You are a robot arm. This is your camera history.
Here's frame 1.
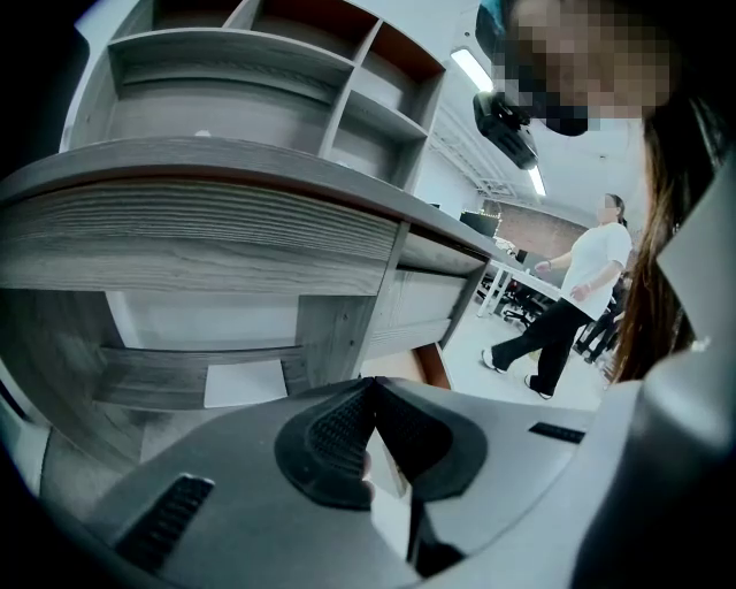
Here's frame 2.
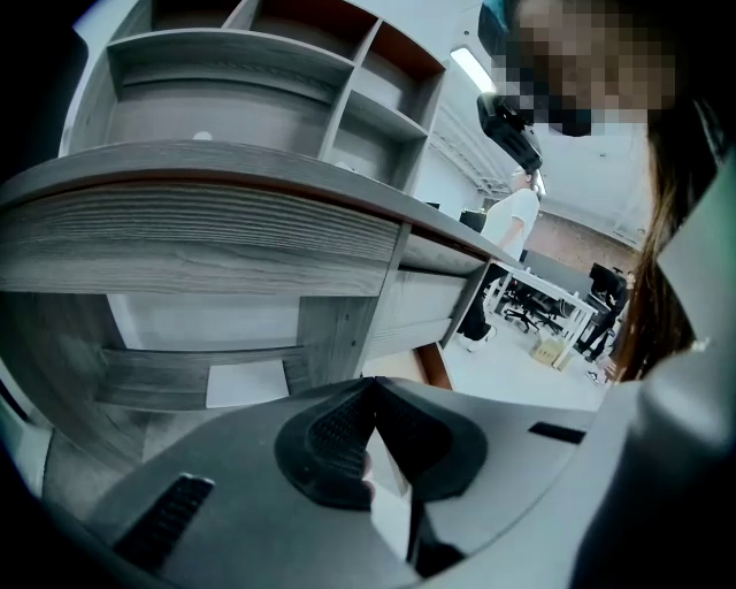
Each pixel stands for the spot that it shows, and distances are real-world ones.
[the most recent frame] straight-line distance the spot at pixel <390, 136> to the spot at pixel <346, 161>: 16.9 cm
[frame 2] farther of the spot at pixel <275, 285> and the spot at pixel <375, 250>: the spot at pixel <375, 250>
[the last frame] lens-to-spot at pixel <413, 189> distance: 45.3 cm
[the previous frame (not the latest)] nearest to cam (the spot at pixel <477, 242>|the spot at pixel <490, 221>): the spot at pixel <477, 242>
